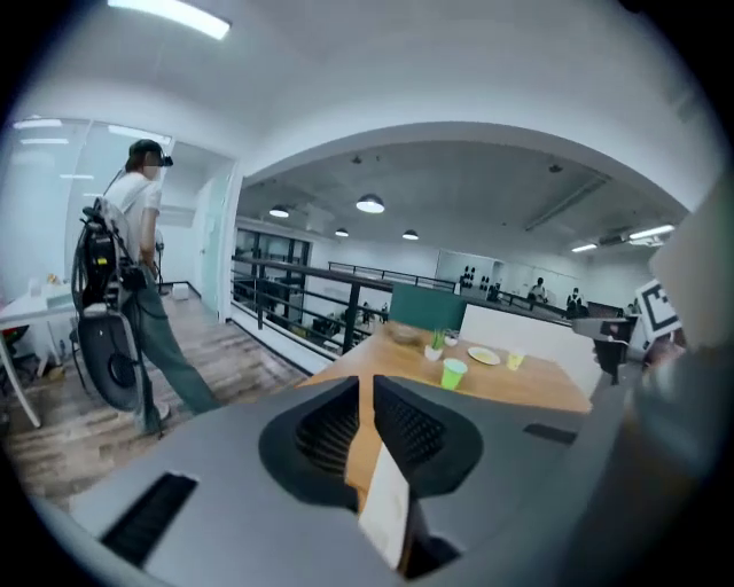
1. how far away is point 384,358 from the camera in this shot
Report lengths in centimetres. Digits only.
60.1
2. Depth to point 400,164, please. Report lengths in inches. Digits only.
120.1
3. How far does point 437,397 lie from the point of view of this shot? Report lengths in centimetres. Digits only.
7.2
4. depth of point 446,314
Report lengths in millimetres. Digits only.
909
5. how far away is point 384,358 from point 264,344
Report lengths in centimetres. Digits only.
172.1
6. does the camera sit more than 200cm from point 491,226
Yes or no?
Yes
